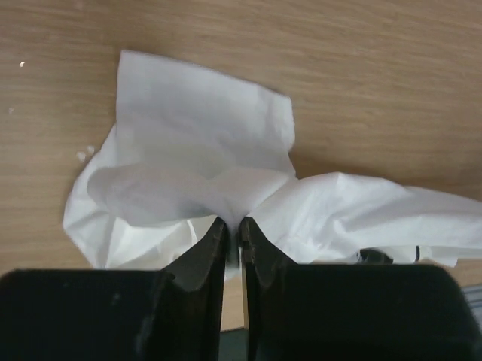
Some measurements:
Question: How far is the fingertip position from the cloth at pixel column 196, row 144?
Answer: 148 mm.

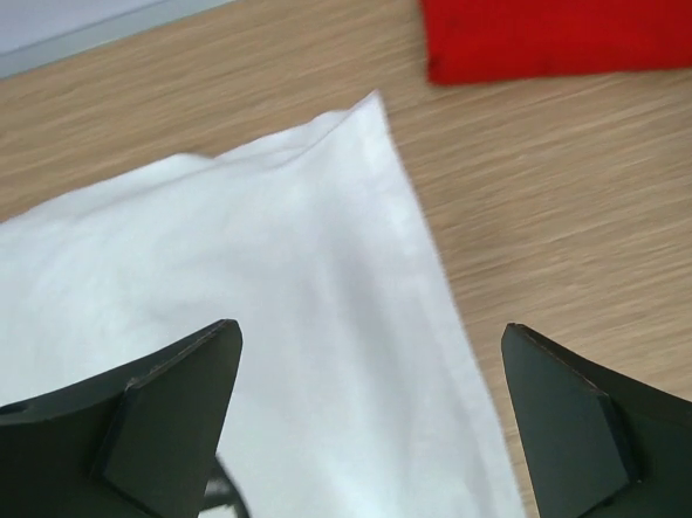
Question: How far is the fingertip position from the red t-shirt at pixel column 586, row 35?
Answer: 301 mm.

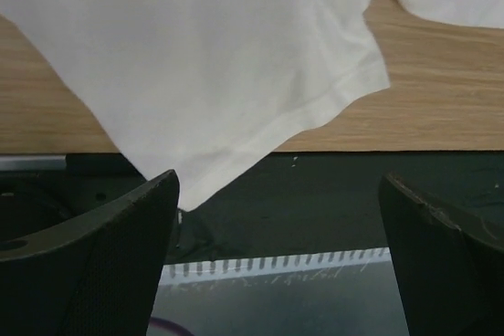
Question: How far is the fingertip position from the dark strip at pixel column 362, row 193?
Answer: 173 mm.

